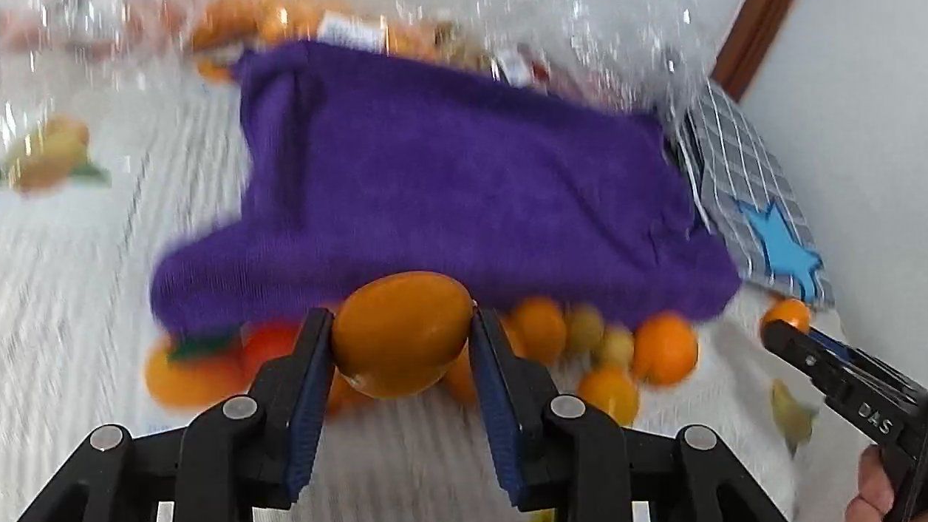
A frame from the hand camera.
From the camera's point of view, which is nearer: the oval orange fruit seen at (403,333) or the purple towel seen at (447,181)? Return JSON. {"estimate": "oval orange fruit"}
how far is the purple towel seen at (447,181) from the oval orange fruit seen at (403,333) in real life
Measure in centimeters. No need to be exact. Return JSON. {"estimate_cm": 20}
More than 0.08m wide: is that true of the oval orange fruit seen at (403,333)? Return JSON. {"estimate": false}
